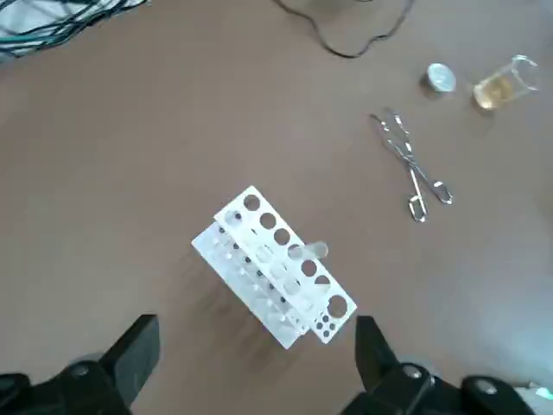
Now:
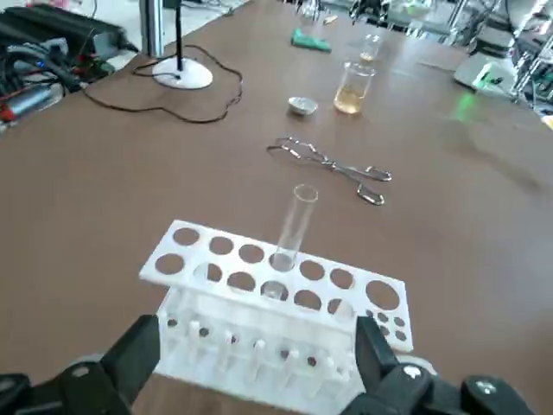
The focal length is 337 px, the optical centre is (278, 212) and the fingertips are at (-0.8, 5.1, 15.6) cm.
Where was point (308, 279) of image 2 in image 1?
[302, 272]
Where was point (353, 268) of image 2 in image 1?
[334, 280]
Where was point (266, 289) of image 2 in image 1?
[275, 265]
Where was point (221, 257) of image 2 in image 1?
[263, 229]
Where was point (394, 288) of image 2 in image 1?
[348, 306]
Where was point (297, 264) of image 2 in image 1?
[303, 259]
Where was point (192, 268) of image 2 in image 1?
[242, 228]
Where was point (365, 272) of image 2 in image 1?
[338, 287]
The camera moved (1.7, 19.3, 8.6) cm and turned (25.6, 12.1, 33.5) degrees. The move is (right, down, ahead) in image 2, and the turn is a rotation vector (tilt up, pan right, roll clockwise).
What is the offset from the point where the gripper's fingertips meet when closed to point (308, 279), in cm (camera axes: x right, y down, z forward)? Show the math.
In image 1: (302, 272)
Lens distortion: small
Without the rotation = (302, 272) rotated by (-25.6, -12.1, -33.5) degrees = (315, 436)
Parallax in y = 436 - 279 = 157 px
Pixels from centre = 436 - 212 = 224 px
Depth = (focal length × move down - pixels from centre × move ahead) / parallax = (337 × 19.3 - 224 × 8.6) / 157 = (6504.1 - 1926.4) / 157 = 4577.7 / 157 = 29.2 cm
Right of the camera = (x - centre x) × depth / focal length = (308 - 278) × 29.2 / 337 = 2.6 cm
Down from the camera = (y - centre y) × depth / focal length = (279 - 212) × 29.2 / 337 = 5.8 cm
From the fingertips = (right, down, depth) - fingertips = (2.6, 5.8, 29.2) - (-0.8, 5.1, 15.6) = (3.4, 0.7, 13.6) cm
Between the fingers? no
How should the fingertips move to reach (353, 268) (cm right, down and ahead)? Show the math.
In image 1: (334, 280)
Lens distortion: small
Without the rotation = (334, 280) rotated by (-25.6, -12.1, -33.5) degrees = (350, 419)
Parallax in y = 419 - 268 = 151 px
Pixels from centre = 419 - 212 = 207 px
Depth = (focal length × move down - pixels from centre × move ahead) / parallax = (337 × 19.3 - 207 × 8.6) / 151 = (6504.1 - 1780.2) / 151 = 4723.9 / 151 = 31.3 cm
Right of the camera = (x - centre x) × depth / focal length = (353 - 278) × 31.3 / 337 = 7.0 cm
Down from the camera = (y - centre y) × depth / focal length = (268 - 212) × 31.3 / 337 = 5.2 cm
From the fingertips = (right, down, depth) - fingertips = (7.0, 5.2, 31.3) - (-0.8, 5.1, 15.6) = (7.8, 0.1, 15.7) cm
Between the fingers? no
